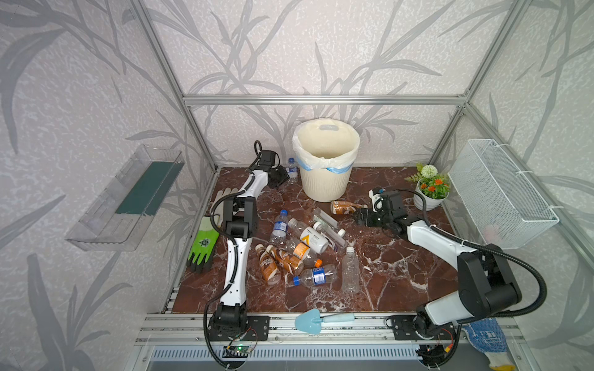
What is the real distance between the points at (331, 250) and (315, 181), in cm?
29.2
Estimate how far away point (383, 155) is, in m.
1.252
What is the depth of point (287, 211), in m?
1.039
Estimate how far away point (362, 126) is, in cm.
110.8
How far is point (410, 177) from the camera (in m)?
1.055
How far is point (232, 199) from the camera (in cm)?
68.0
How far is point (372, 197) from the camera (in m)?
0.857
